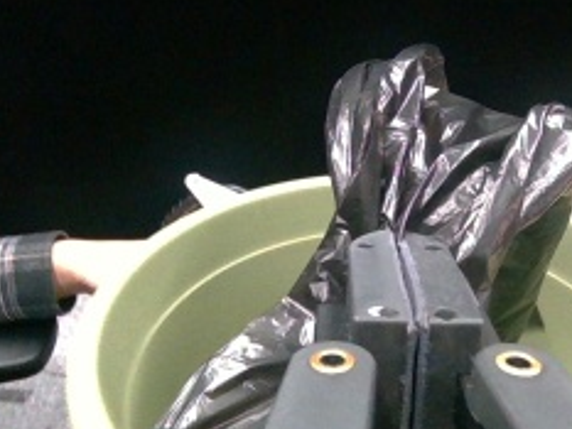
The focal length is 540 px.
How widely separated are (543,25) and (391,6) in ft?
1.215

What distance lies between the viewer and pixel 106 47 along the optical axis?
1.120m

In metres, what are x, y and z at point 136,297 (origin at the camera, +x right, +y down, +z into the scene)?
(-0.059, 0.034, 0.220)

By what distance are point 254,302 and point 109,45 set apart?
3.221 feet

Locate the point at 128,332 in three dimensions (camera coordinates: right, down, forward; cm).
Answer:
(-6.1, 4.6, 21.4)

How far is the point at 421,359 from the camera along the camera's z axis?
7.6 cm

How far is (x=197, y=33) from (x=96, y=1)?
0.629 ft

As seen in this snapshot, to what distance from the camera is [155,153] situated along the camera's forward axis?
1233mm

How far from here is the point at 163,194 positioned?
127.9 cm

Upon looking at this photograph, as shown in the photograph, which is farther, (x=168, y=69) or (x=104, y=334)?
(x=168, y=69)

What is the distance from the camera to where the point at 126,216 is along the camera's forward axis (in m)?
1.296

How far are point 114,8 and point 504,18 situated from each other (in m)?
0.822

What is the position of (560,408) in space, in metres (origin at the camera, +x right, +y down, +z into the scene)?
(0.032, 0.022, 0.057)

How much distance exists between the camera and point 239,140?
123.5cm

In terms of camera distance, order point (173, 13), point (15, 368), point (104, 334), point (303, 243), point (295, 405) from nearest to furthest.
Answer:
point (295, 405) < point (104, 334) < point (303, 243) < point (15, 368) < point (173, 13)

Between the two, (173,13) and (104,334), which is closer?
(104,334)

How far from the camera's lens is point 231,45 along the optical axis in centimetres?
113.6

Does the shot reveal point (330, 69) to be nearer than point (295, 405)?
No

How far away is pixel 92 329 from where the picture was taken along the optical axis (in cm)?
18.8

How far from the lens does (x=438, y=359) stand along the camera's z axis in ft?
0.247

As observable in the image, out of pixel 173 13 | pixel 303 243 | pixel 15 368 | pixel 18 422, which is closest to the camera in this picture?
pixel 303 243

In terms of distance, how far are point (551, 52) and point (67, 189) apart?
1.159 m

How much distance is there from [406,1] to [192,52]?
459mm
